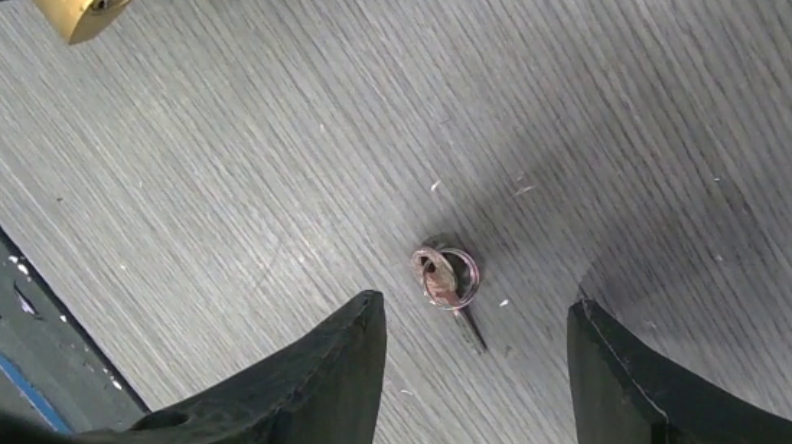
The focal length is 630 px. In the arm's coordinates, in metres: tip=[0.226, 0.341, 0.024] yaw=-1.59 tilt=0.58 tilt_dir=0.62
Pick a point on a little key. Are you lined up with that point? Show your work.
Little key: pixel (447, 280)
Going straight down, the gripper lands at: (492, 286)
Gap right in the picture ≈ -0.011 m
Gap up in the picture ≈ 0.001 m
Picture right, in the arm's axes = (cos(yaw), sin(yaw)) = (cos(-1.59), sin(-1.59)) = (-0.019, -1.000)
Picture up, in the arm's axes = (-sin(yaw), cos(yaw)) = (1.000, -0.019)
Move = gap right × picture right + gap up × picture up = -0.011 × (-0.019, -1.000) + 0.001 × (1.000, -0.019) = (0.001, 0.011) m
New position = tip + move = (0.226, 0.341) + (0.001, 0.011) = (0.227, 0.352) m
Distance to move = √(0.001² + 0.011²) = 0.011 m
Lined up (within 0.02 m)? 0.011 < 0.02, so yes
